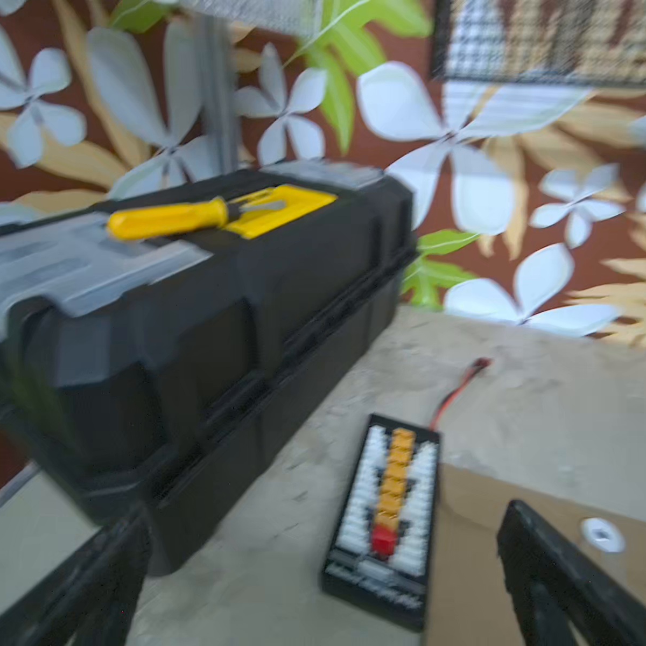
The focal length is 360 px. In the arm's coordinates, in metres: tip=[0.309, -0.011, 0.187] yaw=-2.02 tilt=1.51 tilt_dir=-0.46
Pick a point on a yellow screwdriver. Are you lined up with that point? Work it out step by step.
Yellow screwdriver: pixel (168, 215)
Spot straight below the gripper: below the image
Error right in the image: about -0.103 m
Error up in the image: about 0.173 m
Image right, in the arm's axes = (cos(yaw), sin(yaw)) = (cos(-2.02), sin(-2.02)) = (-0.434, -0.901)
Image up, in the arm's axes = (-sin(yaw), cos(yaw)) = (0.901, -0.434)
Move = error right * image right + error up * image up = -0.103 * (-0.434, -0.901) + 0.173 * (0.901, -0.434) = (0.201, 0.018) m
Target = tip + move = (0.309, -0.011) + (0.201, 0.018) = (0.510, 0.007) m
Distance to move = sqrt(0.201^2 + 0.018^2) = 0.202 m
Lined up (within 0.02 m)? 0.202 >= 0.02, so no
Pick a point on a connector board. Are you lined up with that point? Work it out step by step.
Connector board: pixel (387, 503)
Spot straight below the gripper: below the image
Error right in the image: about 0.052 m
Error up in the image: about 0.107 m
Image right, in the arm's axes = (cos(yaw), sin(yaw)) = (cos(-2.02), sin(-2.02)) = (-0.434, -0.901)
Image up, in the arm's axes = (-sin(yaw), cos(yaw)) = (0.901, -0.434)
Move = error right * image right + error up * image up = 0.052 * (-0.434, -0.901) + 0.107 * (0.901, -0.434) = (0.074, -0.093) m
Target = tip + move = (0.309, -0.011) + (0.074, -0.093) = (0.383, -0.104) m
Distance to move = sqrt(0.074^2 + (-0.093)^2) = 0.119 m
Lined up (within 0.02 m)? 0.119 >= 0.02, so no
